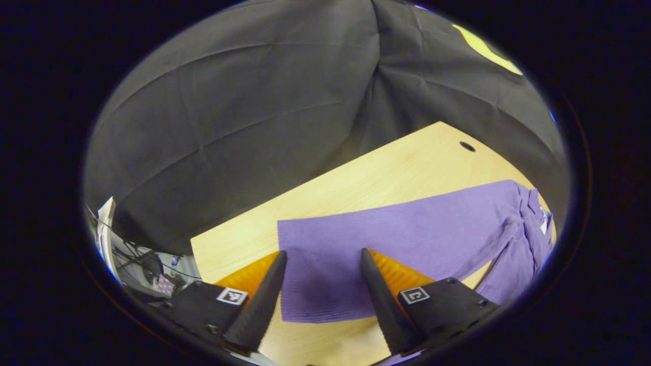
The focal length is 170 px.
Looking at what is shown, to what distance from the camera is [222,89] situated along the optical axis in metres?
0.404

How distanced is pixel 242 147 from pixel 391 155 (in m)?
0.587

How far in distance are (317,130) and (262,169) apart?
13.39 inches

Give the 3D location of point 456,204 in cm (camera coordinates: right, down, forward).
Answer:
(20.4, 3.2, 18.9)

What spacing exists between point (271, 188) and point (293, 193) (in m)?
0.661

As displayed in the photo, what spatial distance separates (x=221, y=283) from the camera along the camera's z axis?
0.238ft

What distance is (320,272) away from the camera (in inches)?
5.50

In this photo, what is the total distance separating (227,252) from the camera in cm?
14.6

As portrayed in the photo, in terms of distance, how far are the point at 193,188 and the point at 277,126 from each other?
508 mm

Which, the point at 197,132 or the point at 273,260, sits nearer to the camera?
the point at 273,260

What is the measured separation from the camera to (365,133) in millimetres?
941

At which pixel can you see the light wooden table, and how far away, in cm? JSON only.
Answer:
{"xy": [356, 183], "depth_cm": 23.3}

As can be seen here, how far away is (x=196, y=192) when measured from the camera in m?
0.585

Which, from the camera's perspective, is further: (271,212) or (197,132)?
(197,132)

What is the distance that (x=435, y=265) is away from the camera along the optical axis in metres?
0.131

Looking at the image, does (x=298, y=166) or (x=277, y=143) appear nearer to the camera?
(x=277, y=143)

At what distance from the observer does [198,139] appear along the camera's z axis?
1.540 ft

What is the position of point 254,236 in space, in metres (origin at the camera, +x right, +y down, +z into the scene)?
(-0.081, 0.065, 0.165)

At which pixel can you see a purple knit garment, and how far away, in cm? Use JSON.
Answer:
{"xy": [407, 229], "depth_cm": 17.0}
